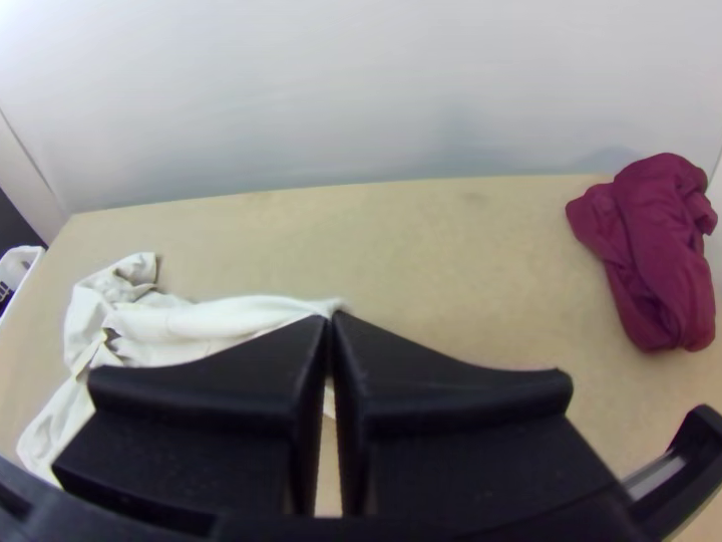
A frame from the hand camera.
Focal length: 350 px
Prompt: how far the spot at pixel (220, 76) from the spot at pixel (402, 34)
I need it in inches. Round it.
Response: Looks like 12in.

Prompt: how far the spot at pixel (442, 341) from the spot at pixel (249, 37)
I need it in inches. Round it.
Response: Looks like 19in.

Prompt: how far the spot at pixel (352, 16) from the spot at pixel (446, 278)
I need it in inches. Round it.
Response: Looks like 14in.

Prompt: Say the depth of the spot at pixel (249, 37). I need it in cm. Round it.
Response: The camera is 41cm from the spot at pixel (249, 37).

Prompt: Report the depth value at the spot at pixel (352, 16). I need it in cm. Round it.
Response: It's about 38cm away.

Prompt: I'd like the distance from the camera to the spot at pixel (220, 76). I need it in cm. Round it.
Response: That's 47cm.

